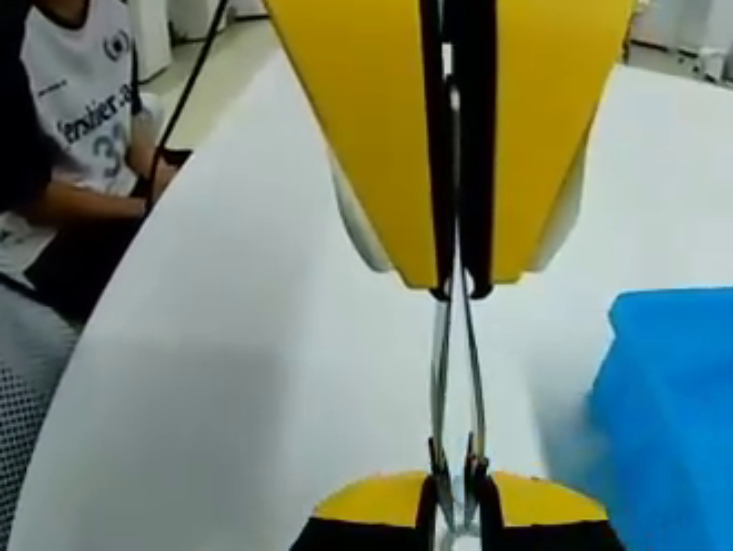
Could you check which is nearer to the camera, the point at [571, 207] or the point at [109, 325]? point at [571, 207]
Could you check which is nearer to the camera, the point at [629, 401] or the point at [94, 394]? point at [629, 401]
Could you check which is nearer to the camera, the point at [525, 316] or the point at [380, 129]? point at [380, 129]
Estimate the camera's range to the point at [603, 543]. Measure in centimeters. 6.6
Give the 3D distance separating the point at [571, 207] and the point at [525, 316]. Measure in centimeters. 17.1
